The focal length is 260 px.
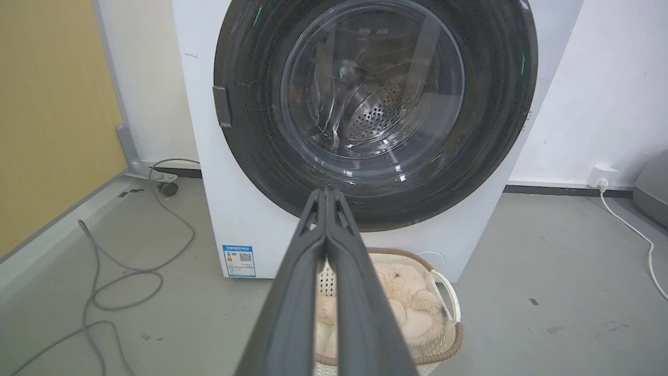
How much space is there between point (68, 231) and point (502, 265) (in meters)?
1.395

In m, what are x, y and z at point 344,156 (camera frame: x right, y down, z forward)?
(0.024, -0.049, 0.534)

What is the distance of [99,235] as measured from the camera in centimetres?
79.1

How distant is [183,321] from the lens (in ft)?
1.895

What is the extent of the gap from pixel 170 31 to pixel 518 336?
1339mm

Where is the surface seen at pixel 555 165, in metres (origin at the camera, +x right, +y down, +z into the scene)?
(1.000, -0.068, 1.106)

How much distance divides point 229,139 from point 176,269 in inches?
19.65

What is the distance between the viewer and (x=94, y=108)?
0.824m

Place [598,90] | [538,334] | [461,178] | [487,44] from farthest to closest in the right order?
[598,90] > [538,334] > [461,178] > [487,44]

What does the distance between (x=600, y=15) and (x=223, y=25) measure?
1.225 m

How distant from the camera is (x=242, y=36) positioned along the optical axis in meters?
0.356

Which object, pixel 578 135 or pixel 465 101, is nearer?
pixel 465 101

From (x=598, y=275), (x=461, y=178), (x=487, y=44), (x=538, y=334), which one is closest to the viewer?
(x=487, y=44)

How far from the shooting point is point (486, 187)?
1.718 feet

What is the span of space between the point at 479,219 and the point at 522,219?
2.033 feet

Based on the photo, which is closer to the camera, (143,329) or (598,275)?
(143,329)

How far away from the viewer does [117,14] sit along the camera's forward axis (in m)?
0.795

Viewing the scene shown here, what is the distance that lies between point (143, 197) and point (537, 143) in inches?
64.13

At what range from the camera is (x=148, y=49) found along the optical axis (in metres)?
0.855

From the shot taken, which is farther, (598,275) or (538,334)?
(598,275)

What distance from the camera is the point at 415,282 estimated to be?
20.52 inches

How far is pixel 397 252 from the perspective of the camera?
23.50 inches

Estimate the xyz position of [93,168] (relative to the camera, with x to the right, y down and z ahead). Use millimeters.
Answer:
(-827, -40, 849)
